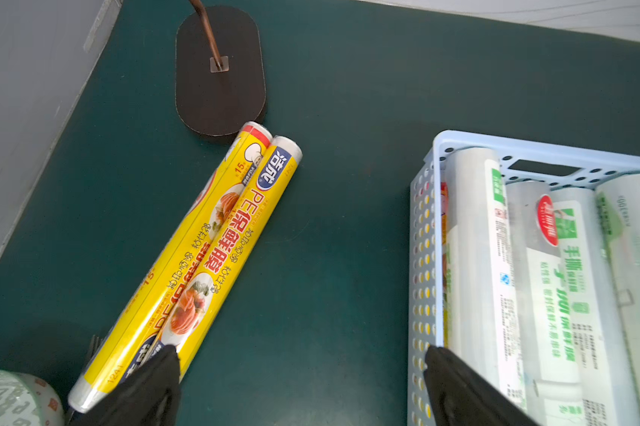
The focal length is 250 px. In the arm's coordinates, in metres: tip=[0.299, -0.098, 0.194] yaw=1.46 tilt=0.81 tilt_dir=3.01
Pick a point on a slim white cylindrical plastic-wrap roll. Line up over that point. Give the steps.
Slim white cylindrical plastic-wrap roll: pixel (608, 382)
Where the gripper would land: (302, 331)
Error right in the picture ≈ 0.261 m
Error up in the picture ≈ -0.036 m
Picture right, in the arm's axes = (cos(yaw), sin(yaw)) = (cos(1.46), sin(1.46)) = (0.111, 0.994)
Picture up, in the arm's axes = (-sin(yaw), cos(yaw)) = (-0.994, 0.111)
Move = error right × picture right + error up × picture up = 0.261 × (0.111, 0.994) + (-0.036) × (-0.994, 0.111) = (0.065, 0.255) m
Target = tip + move = (0.299, -0.098) + (0.065, 0.255) = (0.364, 0.157) m
Length of the move = √(0.065² + 0.255²) = 0.263 m
Lined up before moving (within 0.02 m)? 0.263 ≥ 0.02, so no
